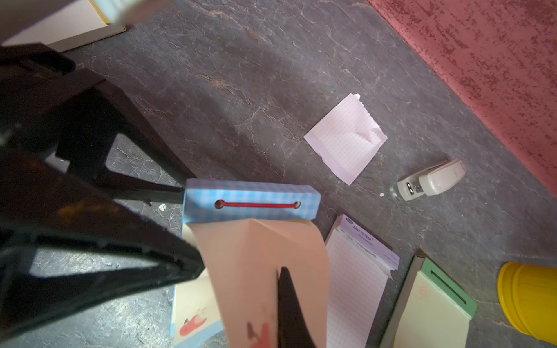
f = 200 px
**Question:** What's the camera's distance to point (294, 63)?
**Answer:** Approximately 30.2 centimeters

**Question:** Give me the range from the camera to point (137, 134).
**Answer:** Approximately 10.7 centimeters

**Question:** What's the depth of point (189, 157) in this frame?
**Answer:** Approximately 23.0 centimeters

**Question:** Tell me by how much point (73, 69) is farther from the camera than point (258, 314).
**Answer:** Approximately 3.5 centimeters

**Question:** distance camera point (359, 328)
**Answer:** Approximately 22.3 centimeters

